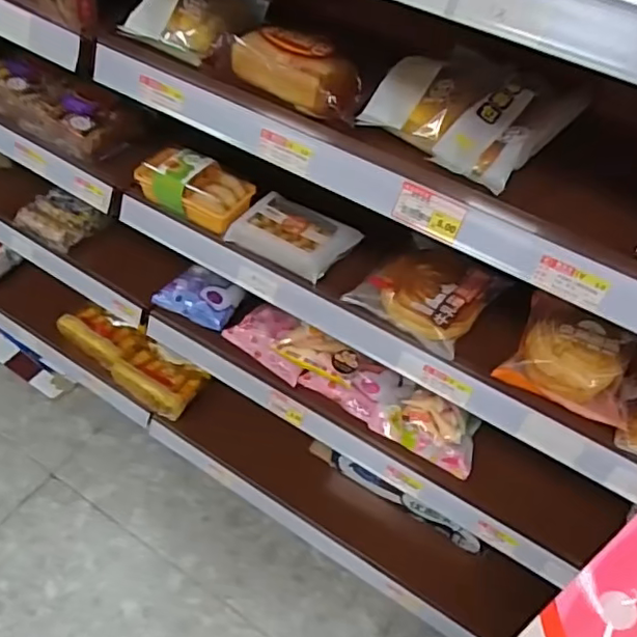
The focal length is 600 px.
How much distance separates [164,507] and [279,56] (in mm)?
1058

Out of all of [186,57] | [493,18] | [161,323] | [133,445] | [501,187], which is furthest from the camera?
[133,445]

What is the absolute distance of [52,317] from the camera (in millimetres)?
1404

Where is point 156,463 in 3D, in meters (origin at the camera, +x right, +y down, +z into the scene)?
(-0.378, 0.337, 1.399)

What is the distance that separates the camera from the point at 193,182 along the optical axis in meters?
0.843

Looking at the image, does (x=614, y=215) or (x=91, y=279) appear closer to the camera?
(x=614, y=215)

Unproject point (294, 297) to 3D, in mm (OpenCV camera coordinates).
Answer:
(-33, -28, 801)

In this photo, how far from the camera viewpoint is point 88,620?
1184 millimetres

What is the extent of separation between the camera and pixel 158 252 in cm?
110.0

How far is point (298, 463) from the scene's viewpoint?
1274 mm

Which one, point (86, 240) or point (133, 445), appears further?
point (133, 445)

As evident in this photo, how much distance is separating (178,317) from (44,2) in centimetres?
52.4

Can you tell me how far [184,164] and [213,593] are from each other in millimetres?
895

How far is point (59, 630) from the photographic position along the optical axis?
1171mm

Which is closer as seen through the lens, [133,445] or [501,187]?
[501,187]

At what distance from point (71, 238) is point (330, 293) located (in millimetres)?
634

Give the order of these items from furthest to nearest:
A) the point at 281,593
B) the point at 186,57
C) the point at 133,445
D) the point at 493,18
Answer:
1. the point at 133,445
2. the point at 281,593
3. the point at 186,57
4. the point at 493,18

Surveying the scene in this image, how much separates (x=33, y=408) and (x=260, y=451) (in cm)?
60.4

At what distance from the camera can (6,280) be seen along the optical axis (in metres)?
1.418

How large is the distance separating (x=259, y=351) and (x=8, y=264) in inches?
30.13

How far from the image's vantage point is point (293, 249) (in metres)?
0.783

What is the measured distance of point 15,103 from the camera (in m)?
0.913

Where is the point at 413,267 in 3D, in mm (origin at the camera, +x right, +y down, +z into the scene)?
(127, -69, 803)
